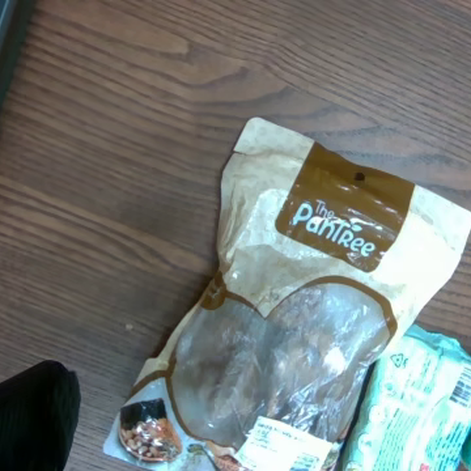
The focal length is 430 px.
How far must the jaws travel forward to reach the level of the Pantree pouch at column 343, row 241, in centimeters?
15.4
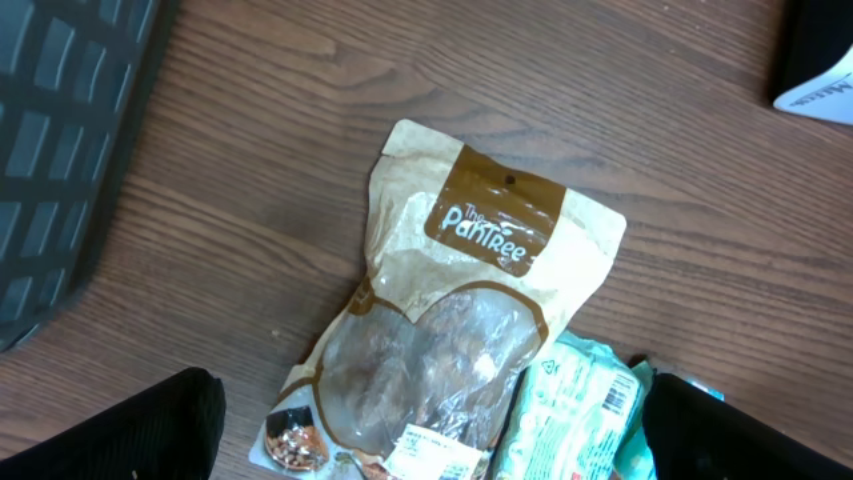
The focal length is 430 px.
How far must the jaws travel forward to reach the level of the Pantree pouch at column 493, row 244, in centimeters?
15.4
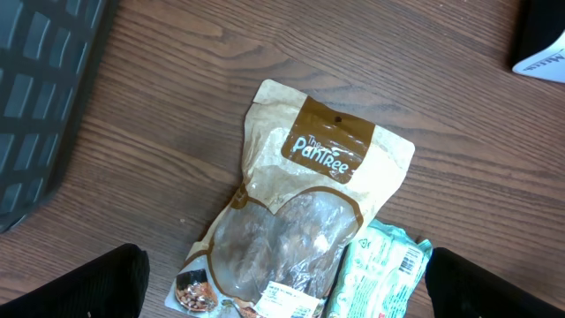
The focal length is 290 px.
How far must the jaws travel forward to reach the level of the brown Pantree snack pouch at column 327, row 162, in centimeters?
15.4
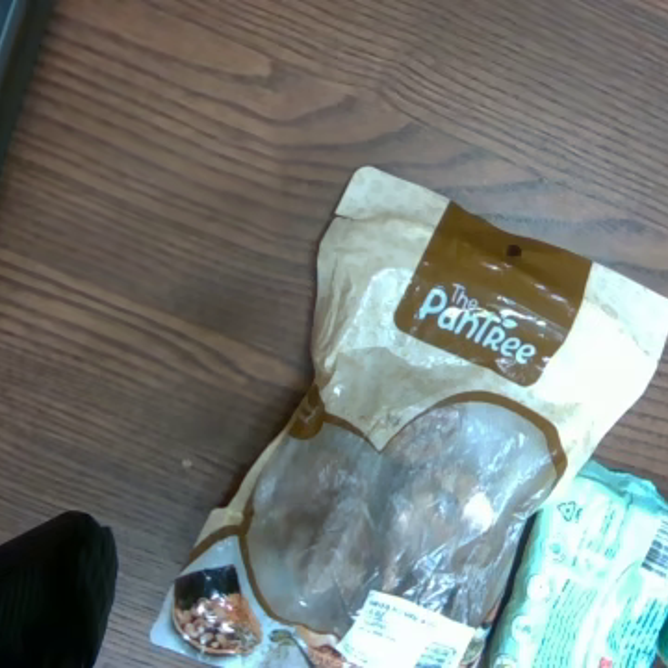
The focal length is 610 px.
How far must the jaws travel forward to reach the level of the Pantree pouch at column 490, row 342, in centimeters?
15.4
